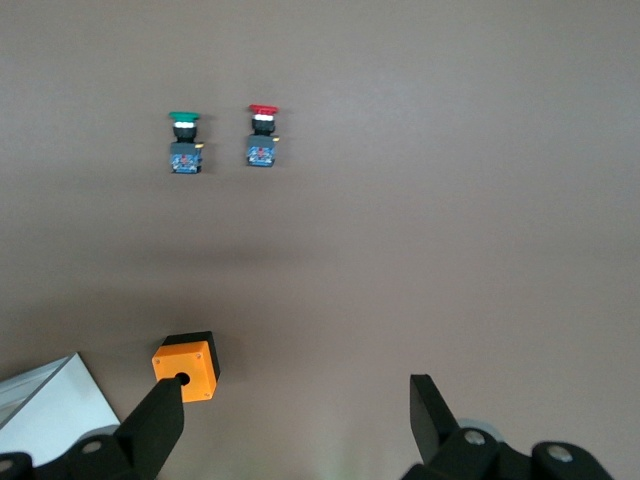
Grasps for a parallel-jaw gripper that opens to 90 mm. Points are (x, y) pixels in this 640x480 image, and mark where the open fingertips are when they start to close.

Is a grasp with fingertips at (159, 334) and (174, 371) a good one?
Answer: Yes

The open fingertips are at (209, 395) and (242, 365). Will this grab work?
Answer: No

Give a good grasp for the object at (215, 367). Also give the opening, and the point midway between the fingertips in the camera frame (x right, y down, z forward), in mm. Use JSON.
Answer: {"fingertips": [[184, 373], [219, 344]], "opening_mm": 74, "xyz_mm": [-179, 175, 574]}

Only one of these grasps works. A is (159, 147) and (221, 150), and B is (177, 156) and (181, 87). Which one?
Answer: A

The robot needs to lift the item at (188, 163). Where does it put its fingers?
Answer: [[168, 141], [211, 145]]

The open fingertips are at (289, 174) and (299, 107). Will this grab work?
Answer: No

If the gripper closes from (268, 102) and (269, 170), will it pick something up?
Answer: Yes

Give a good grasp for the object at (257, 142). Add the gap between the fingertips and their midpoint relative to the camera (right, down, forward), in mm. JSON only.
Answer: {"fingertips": [[242, 134], [286, 138]], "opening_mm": 59, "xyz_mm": [-78, -141, 521]}

